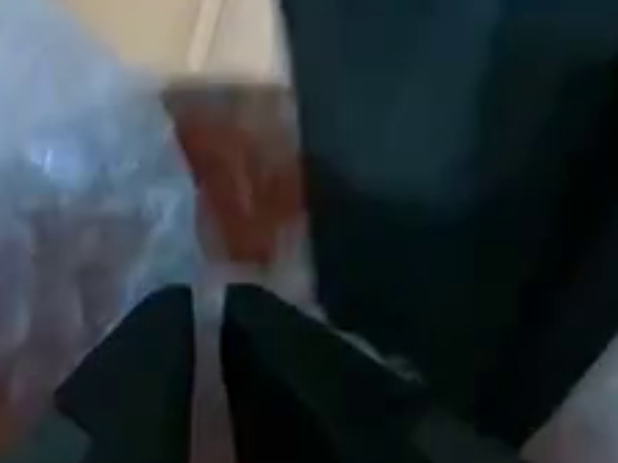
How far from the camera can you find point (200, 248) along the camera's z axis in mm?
118

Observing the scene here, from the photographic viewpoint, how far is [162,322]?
92 mm

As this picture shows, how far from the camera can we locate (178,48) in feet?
0.828

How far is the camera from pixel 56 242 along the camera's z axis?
121mm

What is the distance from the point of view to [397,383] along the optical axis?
0.271 ft

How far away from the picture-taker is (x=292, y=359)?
0.283ft
